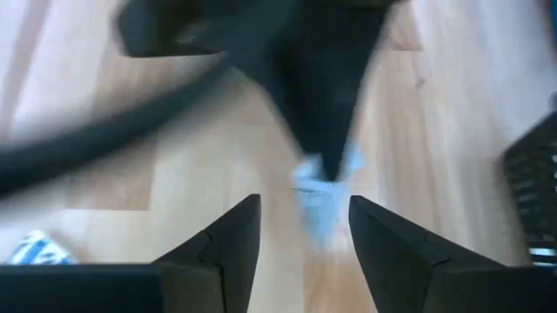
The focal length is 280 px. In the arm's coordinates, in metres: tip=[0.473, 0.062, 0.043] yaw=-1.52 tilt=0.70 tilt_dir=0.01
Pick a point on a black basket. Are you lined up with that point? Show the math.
Black basket: pixel (531, 156)
Where the gripper would land if it went straight down: (294, 221)
Gap right in the picture ≈ 0.125 m
Gap up in the picture ≈ 0.032 m
Picture right, in the arm's axes = (cos(yaw), sin(yaw)) = (cos(-1.52), sin(-1.52)) = (0.051, -0.999)
Picture up, in the arm's axes = (-sin(yaw), cos(yaw)) = (0.999, 0.051)
Move = gap right × picture right + gap up × picture up = 0.125 × (0.051, -0.999) + 0.032 × (0.999, 0.051) = (0.038, -0.123) m
New position = tip + move = (0.473, 0.062) + (0.038, -0.123) = (0.511, -0.061) m
Length of the move = √(0.038² + (-0.123)²) = 0.129 m
Lined up (within 0.02 m)? 0.129 ≥ 0.02, so no
